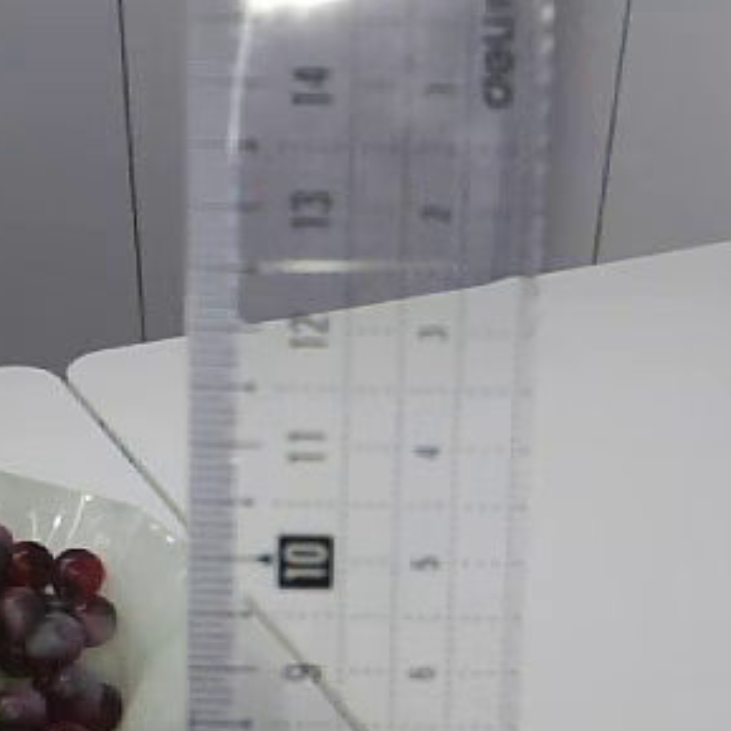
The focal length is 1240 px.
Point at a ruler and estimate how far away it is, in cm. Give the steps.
Position in the image: (368, 104)
Opposite edges: (191, 575), (523, 581)
Size in the image = √((523 − 191)² + (581 − 575)²) = 332 px
True size ≈ 2.9 cm
Depth = focal length × true size ÷ size in the image = 1240 × 2.9 ÷ 332 = 10.8 cm
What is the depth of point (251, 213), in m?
0.105
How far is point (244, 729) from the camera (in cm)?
11.0
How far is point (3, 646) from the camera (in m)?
0.418
